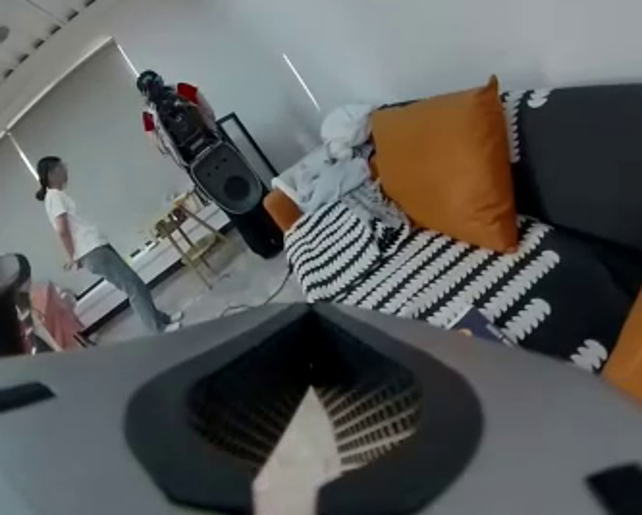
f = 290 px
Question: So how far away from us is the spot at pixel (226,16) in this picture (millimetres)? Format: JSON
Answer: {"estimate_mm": 1960}

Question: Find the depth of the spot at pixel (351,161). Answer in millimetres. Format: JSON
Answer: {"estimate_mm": 1139}

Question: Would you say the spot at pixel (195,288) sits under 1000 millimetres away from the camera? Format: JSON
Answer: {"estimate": false}

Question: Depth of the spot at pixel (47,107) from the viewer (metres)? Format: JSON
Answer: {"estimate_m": 2.133}

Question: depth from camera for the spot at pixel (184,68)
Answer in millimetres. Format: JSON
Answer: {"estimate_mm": 2301}

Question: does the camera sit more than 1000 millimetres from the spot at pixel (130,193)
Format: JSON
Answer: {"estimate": true}

